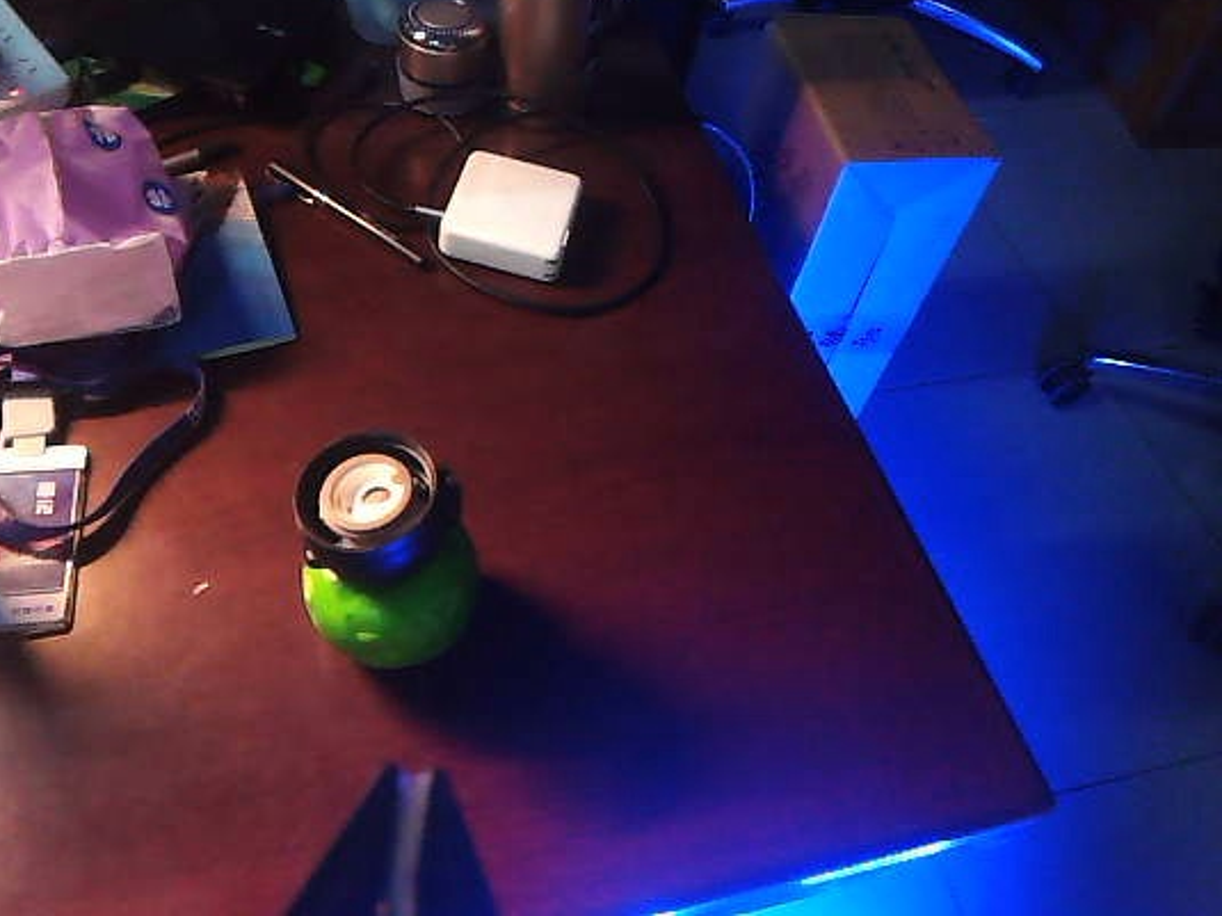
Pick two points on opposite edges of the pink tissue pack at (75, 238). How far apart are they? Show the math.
True span: about 13.8 cm
Opposite edges: (56, 111), (91, 336)
Span in the image = sqrt((91 - 56)^2 + (336 - 111)^2) = 228 px
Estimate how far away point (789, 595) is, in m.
0.545
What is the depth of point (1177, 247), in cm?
185.9
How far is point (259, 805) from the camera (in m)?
0.465
